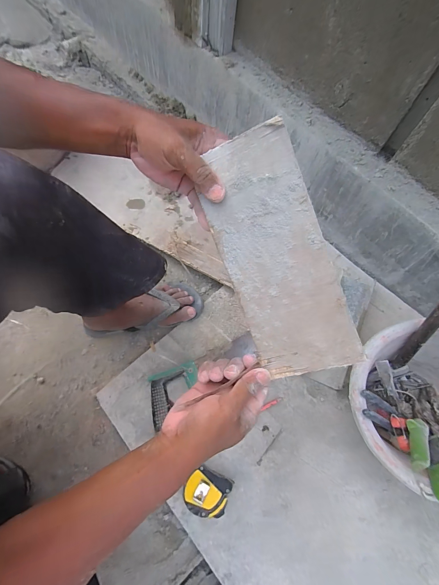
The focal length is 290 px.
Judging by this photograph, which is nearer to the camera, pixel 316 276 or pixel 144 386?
pixel 316 276

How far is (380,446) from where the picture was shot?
40.9 centimetres

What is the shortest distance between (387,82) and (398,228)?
0.790 ft

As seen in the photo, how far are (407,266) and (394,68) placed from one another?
0.336 metres

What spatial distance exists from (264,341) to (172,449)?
136 millimetres

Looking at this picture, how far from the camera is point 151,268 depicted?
1.513 ft

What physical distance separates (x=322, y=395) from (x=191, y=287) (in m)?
0.357

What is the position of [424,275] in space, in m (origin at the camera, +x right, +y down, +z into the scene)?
(0.394, -0.032, 0.564)

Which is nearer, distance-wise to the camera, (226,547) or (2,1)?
(226,547)

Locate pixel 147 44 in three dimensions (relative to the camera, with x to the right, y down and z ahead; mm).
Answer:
(-193, -667, 790)

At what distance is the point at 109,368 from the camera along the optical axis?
60.9 cm

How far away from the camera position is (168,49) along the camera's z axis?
2.422 ft

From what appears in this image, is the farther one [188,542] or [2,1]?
[2,1]

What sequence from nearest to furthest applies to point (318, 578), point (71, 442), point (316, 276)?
point (316, 276) < point (318, 578) < point (71, 442)

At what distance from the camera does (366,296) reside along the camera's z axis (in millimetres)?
636

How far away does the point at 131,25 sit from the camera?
0.811 m

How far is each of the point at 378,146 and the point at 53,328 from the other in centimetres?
74.4

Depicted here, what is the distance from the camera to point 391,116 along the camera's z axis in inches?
19.50

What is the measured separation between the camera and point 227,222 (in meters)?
0.289

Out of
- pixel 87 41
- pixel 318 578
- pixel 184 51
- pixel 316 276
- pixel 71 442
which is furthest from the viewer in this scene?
pixel 87 41

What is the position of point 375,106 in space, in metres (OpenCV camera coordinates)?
(0.270, -0.322, 0.508)

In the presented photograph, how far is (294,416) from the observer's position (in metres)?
0.564

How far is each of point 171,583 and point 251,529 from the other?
0.158 metres
